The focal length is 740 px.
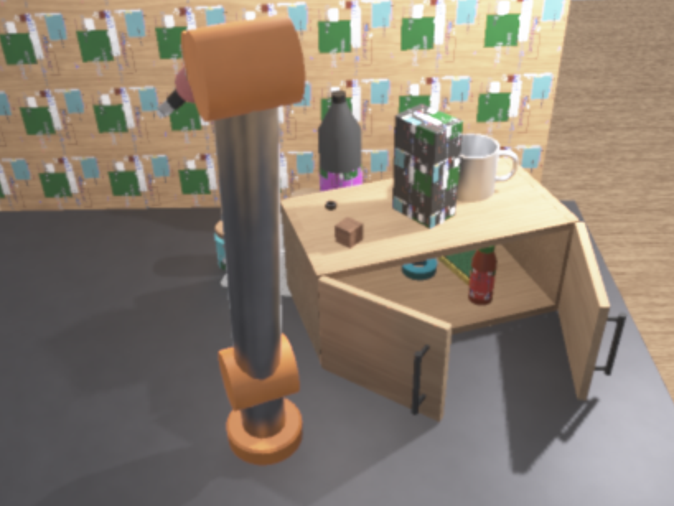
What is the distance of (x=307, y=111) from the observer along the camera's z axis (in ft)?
6.209

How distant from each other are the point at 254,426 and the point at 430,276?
0.505m

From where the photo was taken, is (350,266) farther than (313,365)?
No

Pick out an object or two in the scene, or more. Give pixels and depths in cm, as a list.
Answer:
- box (425, 165): 120.1 cm
- bottle (483, 276): 133.5 cm
- mug (480, 170): 128.8 cm

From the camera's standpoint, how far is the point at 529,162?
1.983 m

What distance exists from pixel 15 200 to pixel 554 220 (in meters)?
1.501

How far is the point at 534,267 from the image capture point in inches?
55.82

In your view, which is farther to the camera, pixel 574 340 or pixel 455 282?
pixel 455 282

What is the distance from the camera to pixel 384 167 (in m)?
1.990

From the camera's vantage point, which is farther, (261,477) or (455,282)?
(455,282)

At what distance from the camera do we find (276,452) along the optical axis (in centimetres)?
109.5

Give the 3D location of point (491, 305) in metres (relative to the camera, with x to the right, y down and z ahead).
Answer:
(0.282, 0.096, 1.375)

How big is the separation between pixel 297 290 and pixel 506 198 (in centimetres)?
40.9

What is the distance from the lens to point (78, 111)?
188.9 centimetres

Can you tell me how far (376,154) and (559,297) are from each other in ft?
2.463

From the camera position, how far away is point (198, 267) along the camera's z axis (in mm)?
1513

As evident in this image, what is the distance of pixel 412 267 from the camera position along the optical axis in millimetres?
1440

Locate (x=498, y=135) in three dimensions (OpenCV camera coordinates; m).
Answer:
(0.415, -0.302, 1.937)
